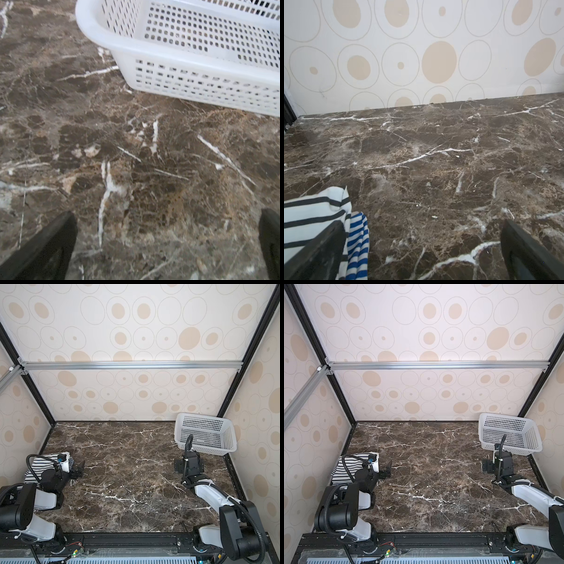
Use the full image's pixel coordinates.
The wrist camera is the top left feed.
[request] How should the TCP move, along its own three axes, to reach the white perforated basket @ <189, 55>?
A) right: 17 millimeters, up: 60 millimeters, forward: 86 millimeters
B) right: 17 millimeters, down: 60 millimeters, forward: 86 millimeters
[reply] A
